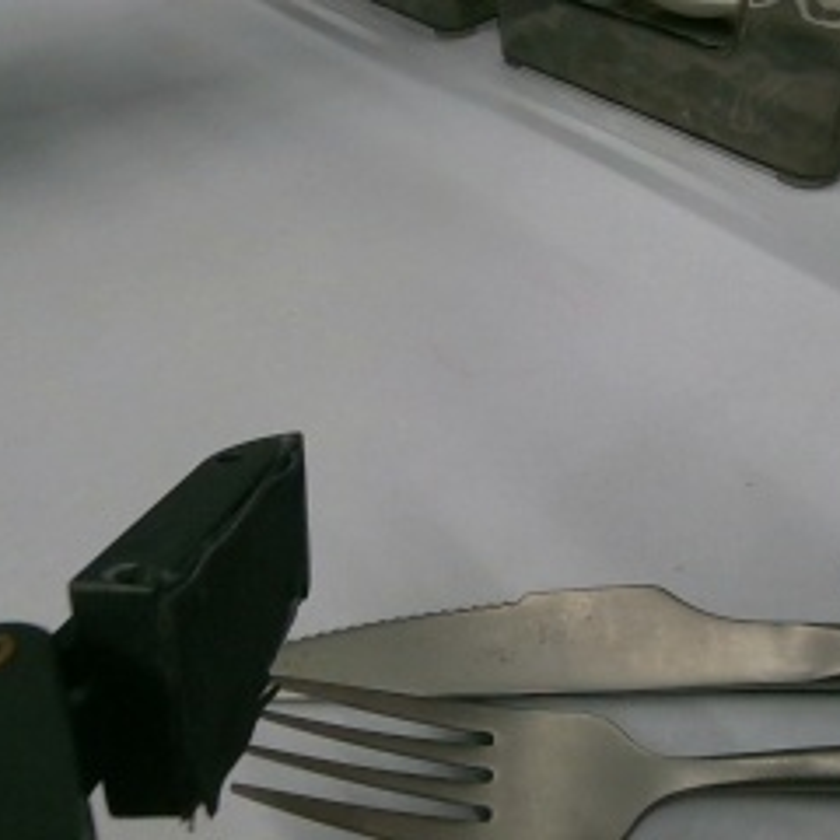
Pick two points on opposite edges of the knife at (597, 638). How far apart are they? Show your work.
Actual span ≈ 1.9 cm
Edge pixels: (597, 590), (598, 691)
Span in pixels = √((598 − 597)² + (691 − 590)²) = 101 px
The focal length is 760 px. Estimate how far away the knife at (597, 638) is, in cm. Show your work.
Distance from the camera = focal length × actual span ÷ span in pixels = 760 × 1.9 ÷ 101 = 14.3 cm
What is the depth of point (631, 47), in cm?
24.5
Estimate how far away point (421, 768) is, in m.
0.125
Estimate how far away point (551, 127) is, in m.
0.263
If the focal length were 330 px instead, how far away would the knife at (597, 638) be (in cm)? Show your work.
Distance from the camera = focal length × actual span ÷ span in pixels = 330 × 1.9 ÷ 101 = 6.2 cm
